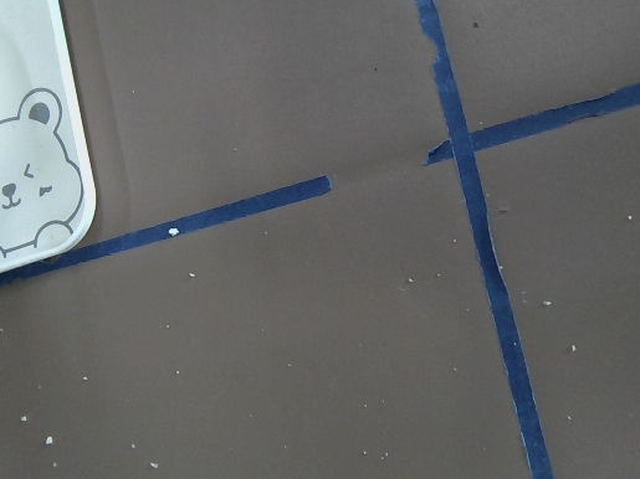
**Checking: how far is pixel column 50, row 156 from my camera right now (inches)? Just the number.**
14.8

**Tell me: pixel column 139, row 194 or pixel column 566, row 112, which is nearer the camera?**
pixel column 566, row 112

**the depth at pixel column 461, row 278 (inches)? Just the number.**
11.3

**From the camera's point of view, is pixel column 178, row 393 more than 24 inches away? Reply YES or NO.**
NO

